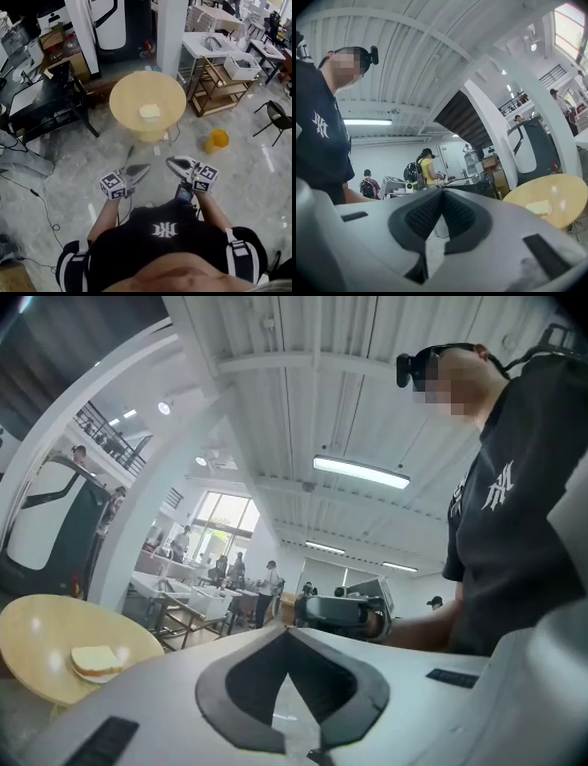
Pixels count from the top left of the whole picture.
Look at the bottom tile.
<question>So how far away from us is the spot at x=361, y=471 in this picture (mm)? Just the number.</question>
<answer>1715</answer>
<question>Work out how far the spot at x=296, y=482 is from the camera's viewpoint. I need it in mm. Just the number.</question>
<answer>2607</answer>
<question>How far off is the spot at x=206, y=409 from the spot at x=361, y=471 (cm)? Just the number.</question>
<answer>169.7</answer>
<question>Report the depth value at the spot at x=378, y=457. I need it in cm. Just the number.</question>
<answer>182.8</answer>
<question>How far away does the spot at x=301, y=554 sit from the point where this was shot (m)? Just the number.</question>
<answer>4.057</answer>
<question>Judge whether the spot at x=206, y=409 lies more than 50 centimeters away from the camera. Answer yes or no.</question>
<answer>yes</answer>
